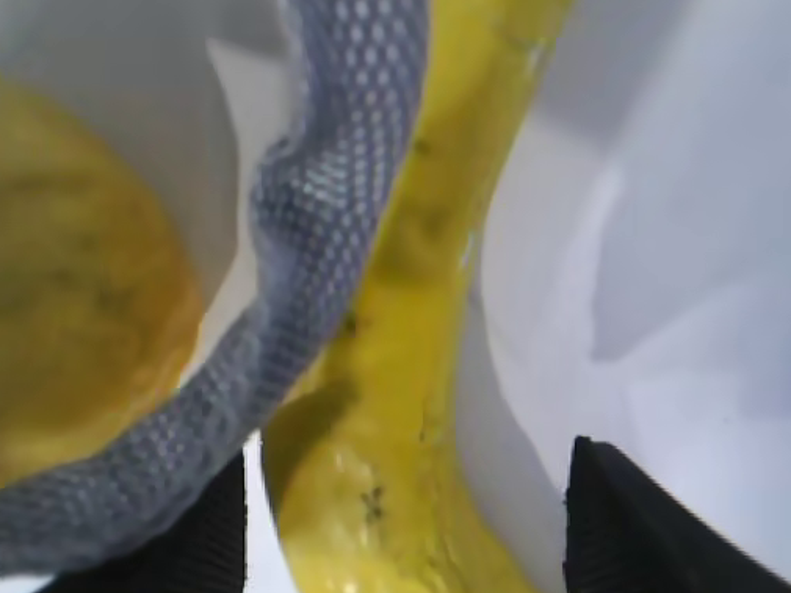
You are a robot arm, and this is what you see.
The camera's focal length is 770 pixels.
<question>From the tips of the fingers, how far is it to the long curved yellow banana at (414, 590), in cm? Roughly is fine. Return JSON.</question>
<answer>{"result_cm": 2}</answer>
